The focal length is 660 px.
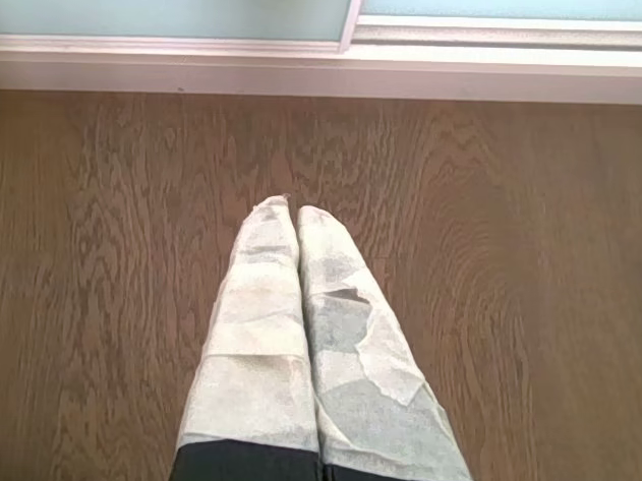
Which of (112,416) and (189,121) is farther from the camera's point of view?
(189,121)

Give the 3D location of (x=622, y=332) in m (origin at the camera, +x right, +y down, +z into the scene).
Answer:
(0.347, 0.108, 0.812)

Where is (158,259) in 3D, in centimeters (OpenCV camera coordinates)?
(-19.1, 2.3, 75.1)

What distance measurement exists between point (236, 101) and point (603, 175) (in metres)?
0.472

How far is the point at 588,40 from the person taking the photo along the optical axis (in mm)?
816

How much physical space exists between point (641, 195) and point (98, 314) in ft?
2.233

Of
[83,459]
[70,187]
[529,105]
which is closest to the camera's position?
[83,459]

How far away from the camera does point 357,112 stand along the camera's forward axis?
861 millimetres

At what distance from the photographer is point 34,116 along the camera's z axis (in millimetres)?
795

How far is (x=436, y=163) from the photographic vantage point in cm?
84.9

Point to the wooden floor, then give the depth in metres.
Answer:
[593,299], 0.819 metres

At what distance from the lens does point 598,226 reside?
2.795 feet

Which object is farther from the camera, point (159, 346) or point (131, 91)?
point (131, 91)

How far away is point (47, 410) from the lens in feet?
2.204

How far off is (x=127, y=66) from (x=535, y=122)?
524mm

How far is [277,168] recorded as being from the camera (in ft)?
2.680

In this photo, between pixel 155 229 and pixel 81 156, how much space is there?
136 mm

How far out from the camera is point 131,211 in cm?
76.9
